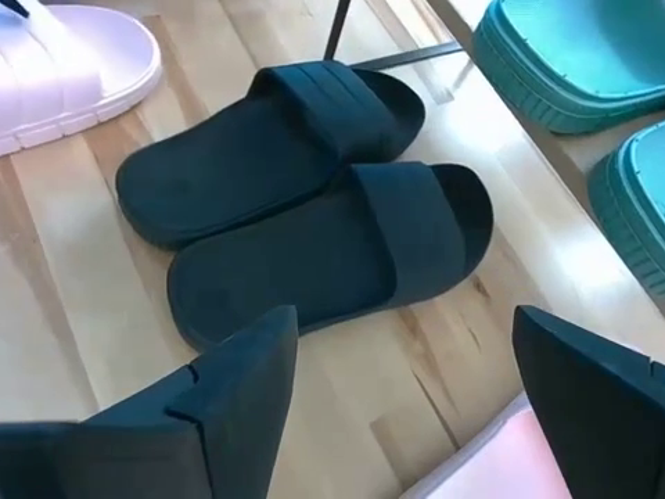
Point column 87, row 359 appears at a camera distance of 27.1 centimetres.
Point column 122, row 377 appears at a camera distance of 27.0 centimetres.
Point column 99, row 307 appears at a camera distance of 28.5 centimetres.
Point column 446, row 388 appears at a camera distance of 30.4 centimetres.
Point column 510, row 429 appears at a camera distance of 26.9 centimetres.
